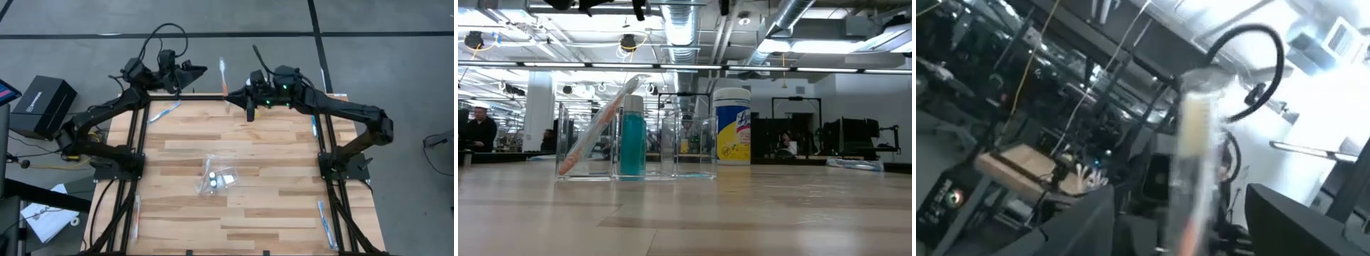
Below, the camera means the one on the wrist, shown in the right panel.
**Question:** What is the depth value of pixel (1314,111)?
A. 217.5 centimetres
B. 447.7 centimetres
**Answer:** B.

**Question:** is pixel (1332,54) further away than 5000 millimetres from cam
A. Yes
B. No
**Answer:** B.

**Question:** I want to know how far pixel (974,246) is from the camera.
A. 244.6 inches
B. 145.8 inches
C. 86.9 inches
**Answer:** C.

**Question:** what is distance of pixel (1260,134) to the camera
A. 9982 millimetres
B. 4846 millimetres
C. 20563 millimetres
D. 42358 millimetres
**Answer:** B.

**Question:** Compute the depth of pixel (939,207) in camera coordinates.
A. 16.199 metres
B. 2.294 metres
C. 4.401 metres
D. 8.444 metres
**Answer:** B.

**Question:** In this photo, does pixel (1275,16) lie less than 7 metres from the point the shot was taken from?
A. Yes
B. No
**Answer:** A.

